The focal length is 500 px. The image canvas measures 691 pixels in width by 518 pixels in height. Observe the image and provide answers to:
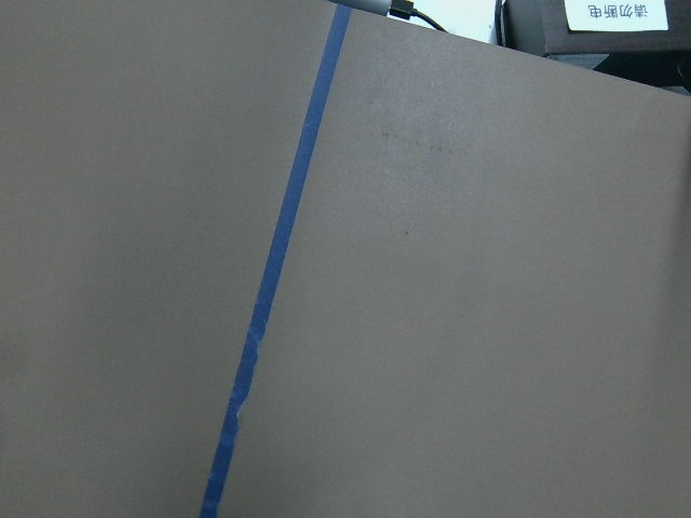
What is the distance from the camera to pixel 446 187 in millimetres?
324

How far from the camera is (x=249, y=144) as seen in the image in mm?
318

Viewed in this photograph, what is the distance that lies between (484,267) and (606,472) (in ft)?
0.49

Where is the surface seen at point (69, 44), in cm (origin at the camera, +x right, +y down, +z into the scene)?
(-17.6, -13.5, 31.6)

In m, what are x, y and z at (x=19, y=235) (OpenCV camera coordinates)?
(-0.199, -0.013, 0.303)

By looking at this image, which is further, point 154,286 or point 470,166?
point 470,166

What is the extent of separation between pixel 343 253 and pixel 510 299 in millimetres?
111

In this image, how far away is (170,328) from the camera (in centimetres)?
30.4

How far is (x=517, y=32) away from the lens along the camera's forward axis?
425 mm

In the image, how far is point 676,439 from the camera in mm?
320

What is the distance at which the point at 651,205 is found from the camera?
333 millimetres

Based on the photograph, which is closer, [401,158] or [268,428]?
[268,428]

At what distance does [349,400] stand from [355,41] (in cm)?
23.2

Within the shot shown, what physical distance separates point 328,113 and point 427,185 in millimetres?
79

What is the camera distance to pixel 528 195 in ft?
1.07

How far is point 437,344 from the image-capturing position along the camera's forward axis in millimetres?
314

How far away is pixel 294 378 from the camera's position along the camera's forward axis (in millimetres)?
306

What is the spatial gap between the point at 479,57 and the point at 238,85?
16.1 cm

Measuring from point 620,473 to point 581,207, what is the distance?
17.1cm

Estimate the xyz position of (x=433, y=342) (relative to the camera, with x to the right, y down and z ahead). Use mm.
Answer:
(55, 54, 314)

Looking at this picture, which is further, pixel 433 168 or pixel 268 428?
pixel 433 168
